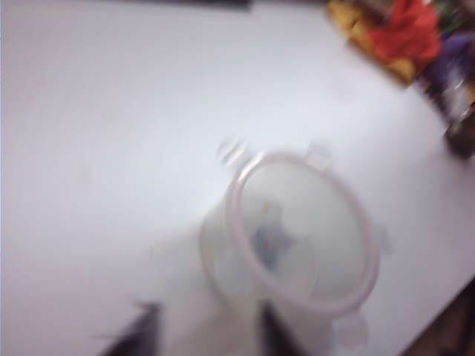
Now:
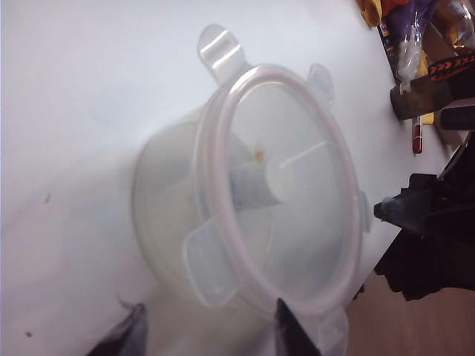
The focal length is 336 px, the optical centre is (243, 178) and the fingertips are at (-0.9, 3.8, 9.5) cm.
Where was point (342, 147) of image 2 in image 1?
[351, 193]
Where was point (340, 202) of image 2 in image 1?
[359, 233]
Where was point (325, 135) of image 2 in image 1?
[333, 188]
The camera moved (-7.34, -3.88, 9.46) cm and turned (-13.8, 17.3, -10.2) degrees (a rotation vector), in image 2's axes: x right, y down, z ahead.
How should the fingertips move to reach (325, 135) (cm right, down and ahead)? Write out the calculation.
Same point in image 1: (333, 188)
Lens distortion: small
With the camera's turn undone = (333, 188) rotated by (13.8, -17.3, 10.2) degrees = (234, 114)
Shift in x = 234 - 325 = -91 px
Pixels from centre = 234 - 243 = -9 px
Depth = (focal length * move right - pixels from centre * move ahead) / shift = (336 * (-7.34) - (-9) * 9.46) / (-91) = (-2466.24 - (-85.14)) / (-91) = -2381.1 / (-91) = 26.2 cm
Right of the camera = (x - centre x) * depth / focal length = (325 - 243) * 26.2 / 336 = 6.4 cm
Down from the camera = (y - centre y) * depth / focal length = (135 - 178) * 26.2 / 336 = -3.4 cm
Offset = (right, down, depth) - fingertips = (6.4, -3.4, 26.2) - (-0.9, 3.8, 9.5) = (7.3, -7.2, 16.7) cm
Would closing now pinch that exact spot? no
